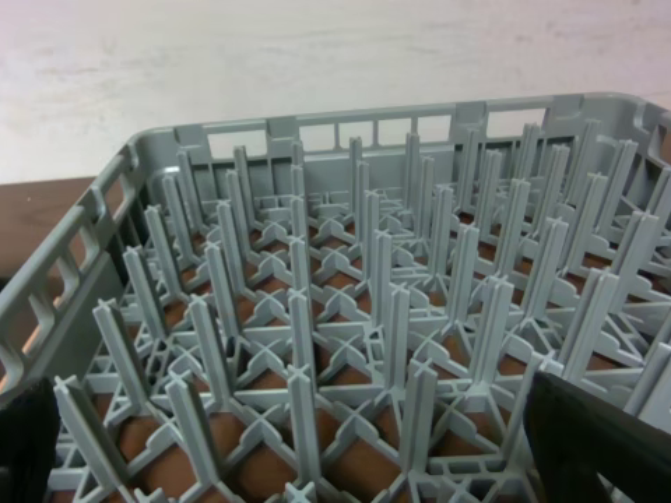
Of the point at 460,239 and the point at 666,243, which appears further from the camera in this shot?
the point at 666,243

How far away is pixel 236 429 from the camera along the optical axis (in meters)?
0.267

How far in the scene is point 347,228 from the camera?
442mm

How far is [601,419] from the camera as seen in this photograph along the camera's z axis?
0.244 feet

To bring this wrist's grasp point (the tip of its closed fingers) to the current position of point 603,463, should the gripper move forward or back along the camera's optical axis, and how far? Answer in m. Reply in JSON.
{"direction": "back", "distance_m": 0.023}

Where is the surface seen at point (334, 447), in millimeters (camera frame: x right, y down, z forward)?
(-1, 107, 249)

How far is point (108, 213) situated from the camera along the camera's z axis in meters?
0.350

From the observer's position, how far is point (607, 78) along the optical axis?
59.2 cm

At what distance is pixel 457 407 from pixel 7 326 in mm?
253

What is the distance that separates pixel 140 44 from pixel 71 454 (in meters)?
0.456

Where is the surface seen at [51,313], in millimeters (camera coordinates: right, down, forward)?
(-176, 39, 265)

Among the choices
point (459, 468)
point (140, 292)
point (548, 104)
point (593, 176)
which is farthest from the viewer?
point (548, 104)

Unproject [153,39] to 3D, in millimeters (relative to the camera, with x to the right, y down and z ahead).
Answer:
(-214, -248, 510)

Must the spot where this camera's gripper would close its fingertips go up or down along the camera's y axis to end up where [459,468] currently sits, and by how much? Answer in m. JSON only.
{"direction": "down", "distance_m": 0.078}

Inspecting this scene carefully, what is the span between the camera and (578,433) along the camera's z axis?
0.078m

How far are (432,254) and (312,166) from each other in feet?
0.566

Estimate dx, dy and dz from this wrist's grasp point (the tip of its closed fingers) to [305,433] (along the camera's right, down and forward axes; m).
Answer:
(-0.006, 0.052, 0.119)

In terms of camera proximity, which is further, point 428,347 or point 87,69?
point 87,69

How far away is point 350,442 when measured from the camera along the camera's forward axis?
257mm

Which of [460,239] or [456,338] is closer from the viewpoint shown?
[460,239]

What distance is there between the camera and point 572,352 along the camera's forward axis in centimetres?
27.3

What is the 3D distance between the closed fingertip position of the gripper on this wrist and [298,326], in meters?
0.149

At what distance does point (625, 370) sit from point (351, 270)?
193 millimetres

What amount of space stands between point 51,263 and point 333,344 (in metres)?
0.190

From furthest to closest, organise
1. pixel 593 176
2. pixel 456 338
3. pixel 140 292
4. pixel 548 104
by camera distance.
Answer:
pixel 548 104
pixel 593 176
pixel 456 338
pixel 140 292

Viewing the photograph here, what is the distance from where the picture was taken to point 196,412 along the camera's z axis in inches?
7.81

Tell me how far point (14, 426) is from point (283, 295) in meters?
0.279
